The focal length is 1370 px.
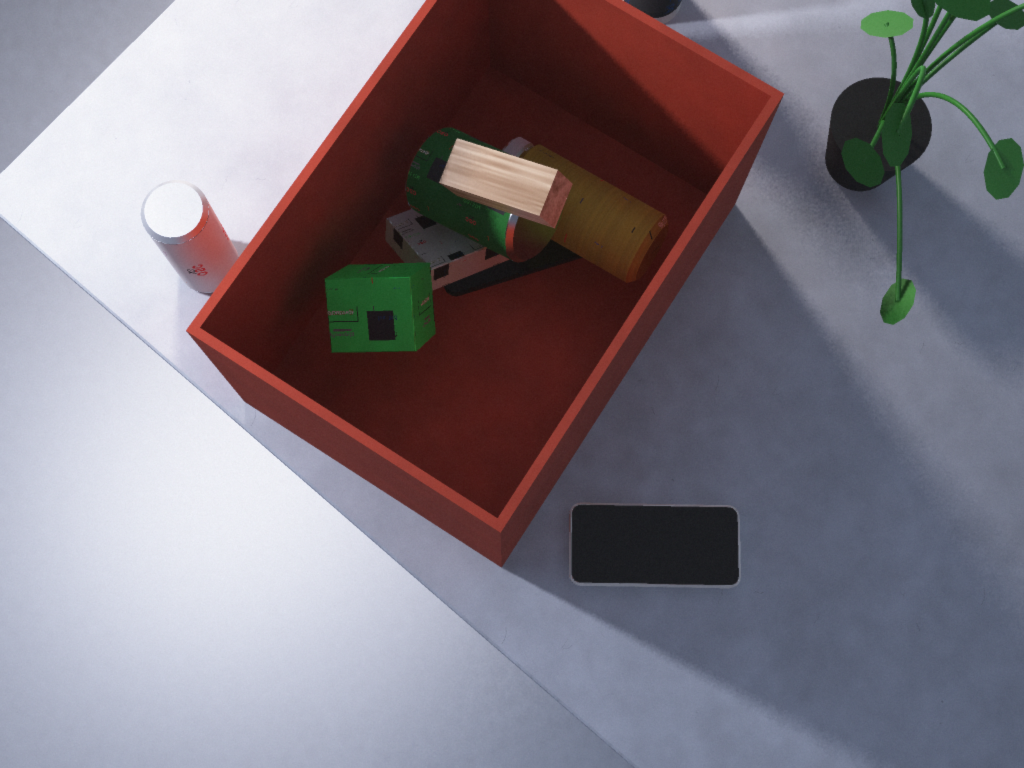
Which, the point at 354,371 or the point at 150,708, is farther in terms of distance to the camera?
the point at 150,708

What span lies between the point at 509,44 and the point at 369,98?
217mm

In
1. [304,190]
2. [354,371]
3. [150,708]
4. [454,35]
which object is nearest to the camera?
[304,190]

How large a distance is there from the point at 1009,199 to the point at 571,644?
0.550 m

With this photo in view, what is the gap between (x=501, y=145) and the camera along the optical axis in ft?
4.003

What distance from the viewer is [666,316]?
1.186 metres

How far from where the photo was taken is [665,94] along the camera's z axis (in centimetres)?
109.0

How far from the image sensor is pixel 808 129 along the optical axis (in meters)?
1.228

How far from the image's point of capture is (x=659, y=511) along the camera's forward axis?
113.8 cm

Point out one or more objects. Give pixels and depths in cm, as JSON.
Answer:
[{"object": "jar", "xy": [601, 217], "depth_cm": 110.7}, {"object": "phone", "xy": [654, 545], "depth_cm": 113.1}]

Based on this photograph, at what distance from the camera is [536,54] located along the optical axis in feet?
3.813

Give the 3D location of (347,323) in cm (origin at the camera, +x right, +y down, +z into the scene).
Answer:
(-12.8, -4.7, 106.8)

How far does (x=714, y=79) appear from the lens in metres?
1.023

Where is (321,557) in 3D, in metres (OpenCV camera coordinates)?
(-0.279, 0.254, 2.014)

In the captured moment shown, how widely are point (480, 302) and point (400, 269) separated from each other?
0.395 feet

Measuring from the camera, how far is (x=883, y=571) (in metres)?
1.135

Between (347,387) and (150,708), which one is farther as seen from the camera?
(150,708)

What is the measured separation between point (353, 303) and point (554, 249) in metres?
0.210
